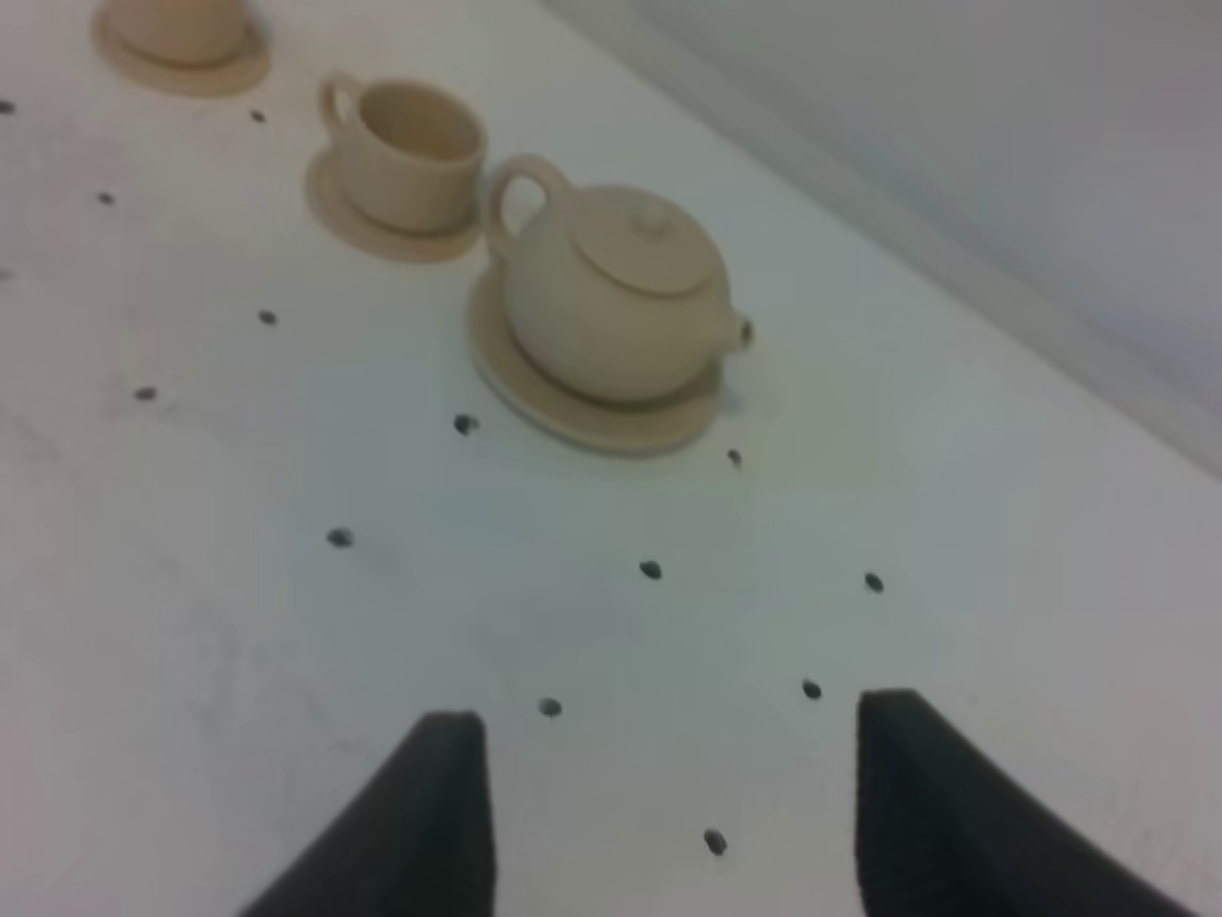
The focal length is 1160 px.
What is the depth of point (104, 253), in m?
0.419
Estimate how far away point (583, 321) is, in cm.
41.2
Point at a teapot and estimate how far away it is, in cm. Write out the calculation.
Pixel: (617, 281)
Endpoints: (566, 178), (661, 395)
Size in the image = √((661 - 566)² + (395 - 178)²) = 237 px
Real size ≈ 8.8 cm
Distance = focal length × real size / size in the image = 1160 × 8.8 / 237 = 43.1 cm
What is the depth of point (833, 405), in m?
0.506
